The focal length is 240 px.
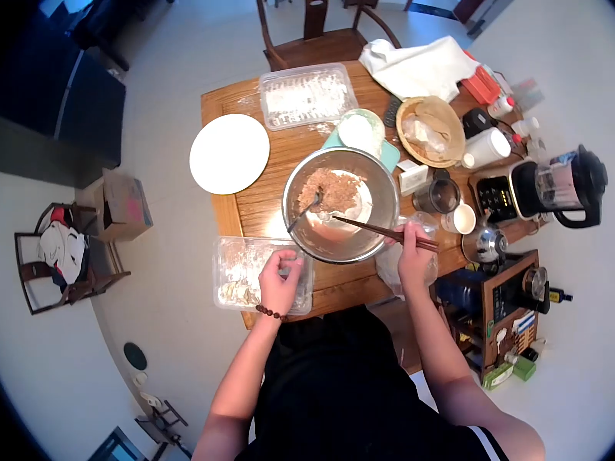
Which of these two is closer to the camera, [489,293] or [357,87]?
[357,87]

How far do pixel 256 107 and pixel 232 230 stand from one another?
0.38 meters

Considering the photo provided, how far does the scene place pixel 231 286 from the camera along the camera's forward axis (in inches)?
25.52

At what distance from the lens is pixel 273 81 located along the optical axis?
64.9 cm

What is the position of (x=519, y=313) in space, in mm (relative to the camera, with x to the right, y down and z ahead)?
(1068, 437, 780)

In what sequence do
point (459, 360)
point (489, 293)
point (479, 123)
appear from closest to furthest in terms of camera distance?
point (459, 360), point (479, 123), point (489, 293)

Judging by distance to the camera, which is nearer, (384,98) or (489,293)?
(384,98)

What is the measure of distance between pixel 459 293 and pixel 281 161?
48.98 inches

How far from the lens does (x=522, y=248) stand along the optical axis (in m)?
0.65

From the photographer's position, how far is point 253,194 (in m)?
0.66

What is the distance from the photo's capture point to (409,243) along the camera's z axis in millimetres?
396

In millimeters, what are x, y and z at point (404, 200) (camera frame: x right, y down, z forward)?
(290, -90, 664)

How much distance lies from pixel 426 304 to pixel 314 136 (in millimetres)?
536

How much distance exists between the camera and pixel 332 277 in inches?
26.12

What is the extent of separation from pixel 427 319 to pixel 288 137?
59.3cm

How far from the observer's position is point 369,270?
682mm

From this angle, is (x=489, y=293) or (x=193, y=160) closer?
(x=193, y=160)

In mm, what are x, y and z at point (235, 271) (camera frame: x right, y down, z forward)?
(-208, 118, 654)

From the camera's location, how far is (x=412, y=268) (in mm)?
393

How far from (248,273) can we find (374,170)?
1.441ft

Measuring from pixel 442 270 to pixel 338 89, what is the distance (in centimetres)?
67.1

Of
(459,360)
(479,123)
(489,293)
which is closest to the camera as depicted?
(459,360)

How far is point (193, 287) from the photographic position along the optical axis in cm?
145.4
